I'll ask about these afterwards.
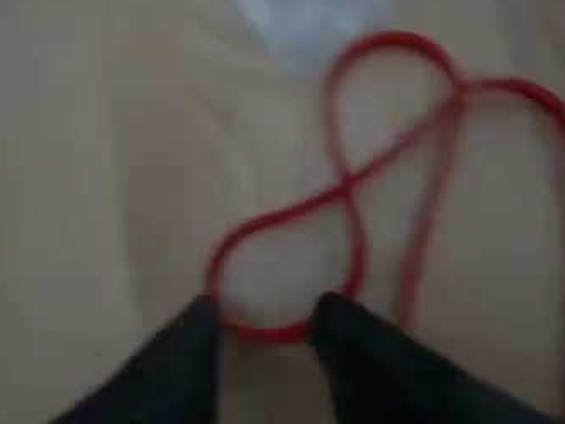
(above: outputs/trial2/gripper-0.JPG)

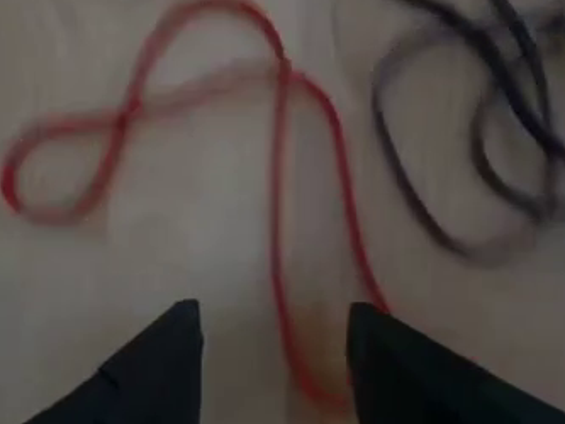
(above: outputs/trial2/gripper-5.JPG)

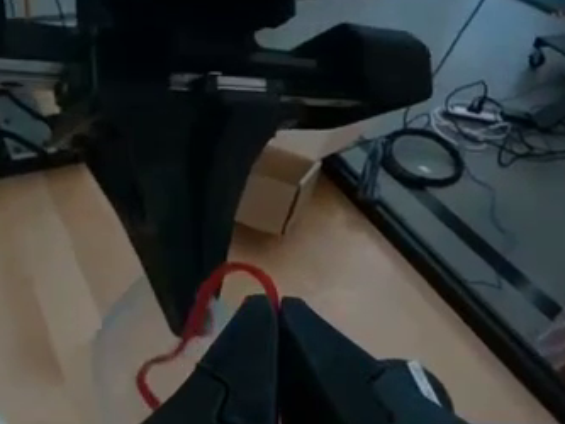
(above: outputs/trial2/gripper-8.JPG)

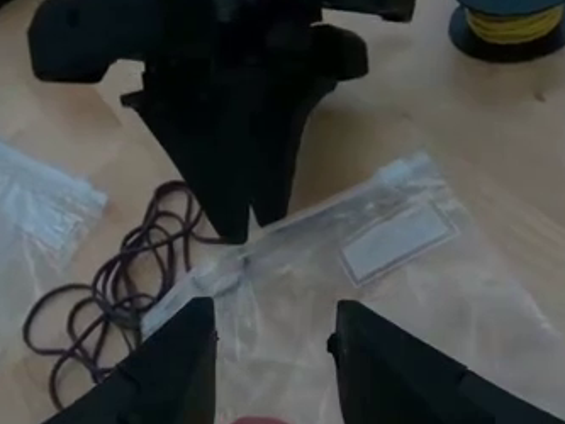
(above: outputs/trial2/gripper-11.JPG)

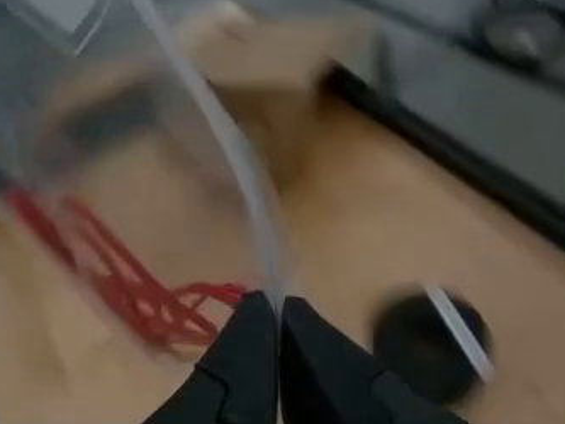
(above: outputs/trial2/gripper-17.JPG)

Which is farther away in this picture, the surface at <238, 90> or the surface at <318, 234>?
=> surface at <238, 90>
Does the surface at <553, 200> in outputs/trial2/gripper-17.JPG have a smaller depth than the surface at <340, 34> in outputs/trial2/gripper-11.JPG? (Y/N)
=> N
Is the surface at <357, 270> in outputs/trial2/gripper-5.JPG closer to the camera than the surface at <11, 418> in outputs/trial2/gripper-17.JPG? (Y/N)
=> Y
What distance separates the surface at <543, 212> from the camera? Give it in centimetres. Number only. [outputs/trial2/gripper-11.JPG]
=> 26.6
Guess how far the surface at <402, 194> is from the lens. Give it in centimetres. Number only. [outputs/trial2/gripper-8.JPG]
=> 189.1
